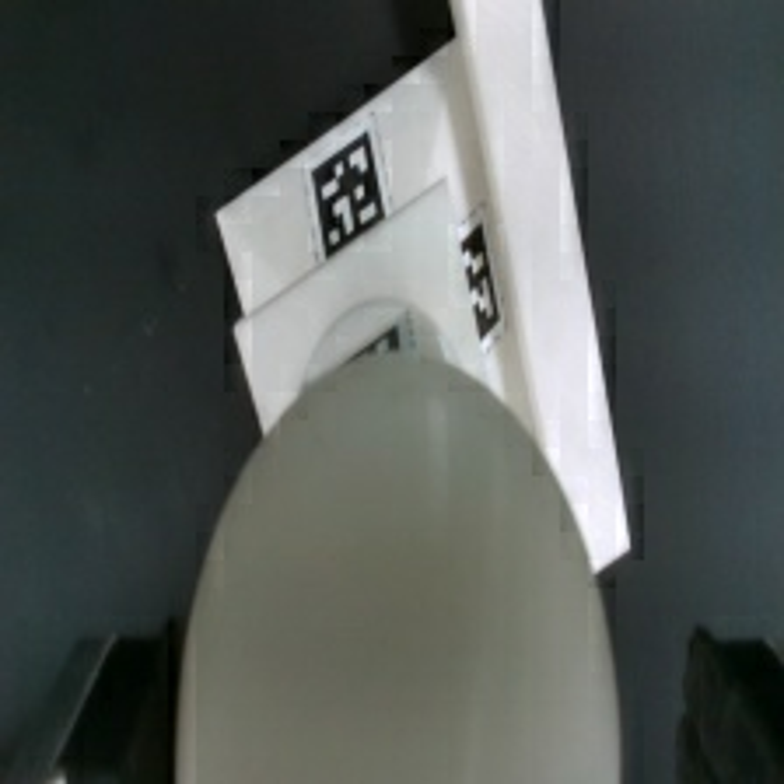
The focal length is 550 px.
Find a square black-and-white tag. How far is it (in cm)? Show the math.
Pixel: (348, 187)
Edges: (314, 195), (383, 185)
Apparent span = sqrt((383 - 314)^2 + (195 - 185)^2) = 70 px
Real span ≈ 2.3 cm
Distance from the camera = focal length * real span / apparent span = 550 * 2.3 / 70 = 18.1 cm
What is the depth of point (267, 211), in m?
0.180
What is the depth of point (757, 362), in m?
0.205
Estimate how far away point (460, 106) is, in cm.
17.5
